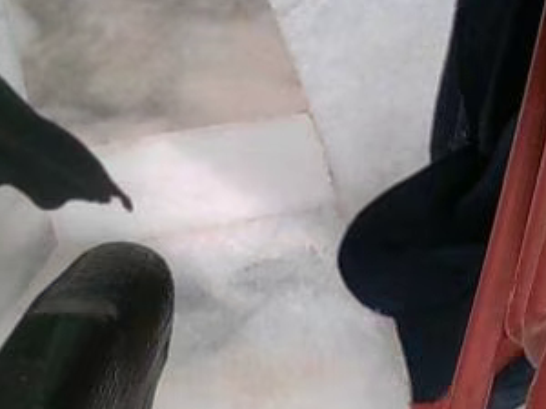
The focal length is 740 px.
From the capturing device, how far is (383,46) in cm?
85.5

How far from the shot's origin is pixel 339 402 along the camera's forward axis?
0.724 m

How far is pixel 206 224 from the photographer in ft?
2.661

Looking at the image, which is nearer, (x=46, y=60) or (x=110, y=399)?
(x=110, y=399)

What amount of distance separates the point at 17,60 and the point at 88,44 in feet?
0.296

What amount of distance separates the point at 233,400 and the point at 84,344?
694 millimetres

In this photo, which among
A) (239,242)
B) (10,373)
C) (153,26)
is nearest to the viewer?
(10,373)

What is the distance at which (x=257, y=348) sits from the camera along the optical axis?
75.6 cm

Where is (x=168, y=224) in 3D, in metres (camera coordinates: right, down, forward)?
(-0.114, 0.023, 0.818)

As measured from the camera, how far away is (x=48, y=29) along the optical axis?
0.929 m

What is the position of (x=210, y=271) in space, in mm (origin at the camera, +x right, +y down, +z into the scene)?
(-66, 73, 791)

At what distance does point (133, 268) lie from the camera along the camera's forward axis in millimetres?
93

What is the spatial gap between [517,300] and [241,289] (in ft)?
2.241

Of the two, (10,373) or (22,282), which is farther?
(22,282)

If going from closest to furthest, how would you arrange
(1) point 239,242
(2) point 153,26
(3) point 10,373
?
(3) point 10,373, (1) point 239,242, (2) point 153,26

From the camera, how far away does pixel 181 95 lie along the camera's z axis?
87.0cm

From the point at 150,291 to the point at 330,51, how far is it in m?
0.799

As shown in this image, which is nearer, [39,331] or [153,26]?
[39,331]

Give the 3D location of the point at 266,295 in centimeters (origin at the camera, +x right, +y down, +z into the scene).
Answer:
(-0.6, 9.6, 77.3)

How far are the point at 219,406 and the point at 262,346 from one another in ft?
0.241

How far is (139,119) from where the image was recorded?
868 mm

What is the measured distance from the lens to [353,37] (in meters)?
0.864

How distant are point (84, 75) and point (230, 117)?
0.628 ft
